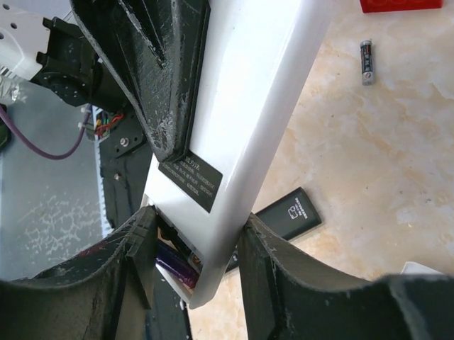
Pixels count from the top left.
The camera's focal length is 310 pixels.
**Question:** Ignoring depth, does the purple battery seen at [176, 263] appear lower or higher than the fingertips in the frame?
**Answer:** lower

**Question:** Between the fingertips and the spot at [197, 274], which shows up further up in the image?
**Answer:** the fingertips

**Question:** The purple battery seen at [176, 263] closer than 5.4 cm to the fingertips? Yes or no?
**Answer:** yes

